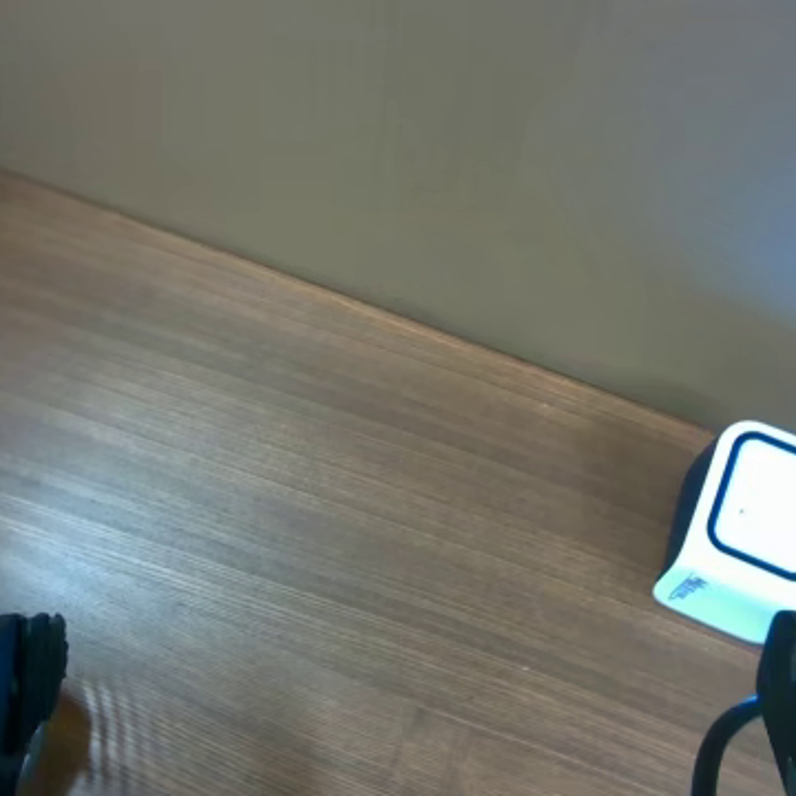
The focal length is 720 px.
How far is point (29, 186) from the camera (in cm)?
64.6
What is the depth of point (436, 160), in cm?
47.8
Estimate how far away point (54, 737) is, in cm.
41.8
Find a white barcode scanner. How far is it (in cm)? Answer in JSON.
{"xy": [763, 498], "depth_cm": 46.4}
